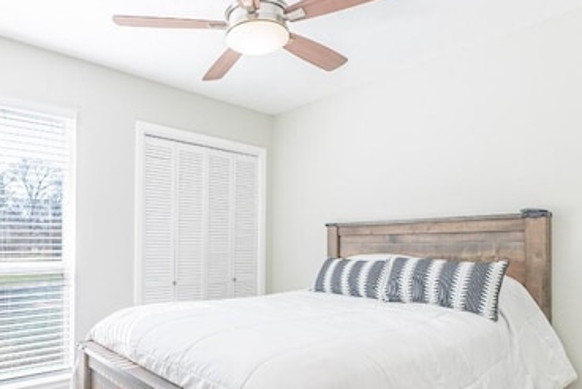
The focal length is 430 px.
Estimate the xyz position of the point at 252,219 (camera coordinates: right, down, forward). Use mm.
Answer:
(-416, 258, 4343)

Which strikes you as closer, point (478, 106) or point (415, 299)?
point (415, 299)

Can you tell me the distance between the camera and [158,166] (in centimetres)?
355

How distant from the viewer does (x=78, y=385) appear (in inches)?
80.0

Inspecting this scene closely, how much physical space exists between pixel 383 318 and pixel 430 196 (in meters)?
1.51

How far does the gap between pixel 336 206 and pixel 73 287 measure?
2324mm

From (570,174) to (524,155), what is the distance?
10.9 inches

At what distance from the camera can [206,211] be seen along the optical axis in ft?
12.8

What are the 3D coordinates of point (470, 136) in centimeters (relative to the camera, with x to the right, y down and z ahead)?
(120, -37, 326)

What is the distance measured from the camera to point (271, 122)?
15.2ft

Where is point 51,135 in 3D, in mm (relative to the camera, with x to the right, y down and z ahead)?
(-1727, -431, 2904)

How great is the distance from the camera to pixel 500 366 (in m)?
2.16

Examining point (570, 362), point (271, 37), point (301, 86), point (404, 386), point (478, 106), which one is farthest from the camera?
point (301, 86)

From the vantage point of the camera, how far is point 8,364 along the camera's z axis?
249 cm

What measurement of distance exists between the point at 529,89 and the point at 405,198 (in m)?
1.01

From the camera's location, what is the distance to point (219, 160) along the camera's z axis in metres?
4.06

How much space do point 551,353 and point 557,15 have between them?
1.97 m

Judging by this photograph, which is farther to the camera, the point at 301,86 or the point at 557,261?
the point at 301,86

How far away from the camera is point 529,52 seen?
306 centimetres

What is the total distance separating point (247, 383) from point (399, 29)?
248 centimetres

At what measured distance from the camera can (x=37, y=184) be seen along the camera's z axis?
2.77 meters

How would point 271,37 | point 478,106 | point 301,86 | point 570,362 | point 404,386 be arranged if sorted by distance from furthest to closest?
point 301,86 > point 478,106 > point 570,362 > point 271,37 > point 404,386
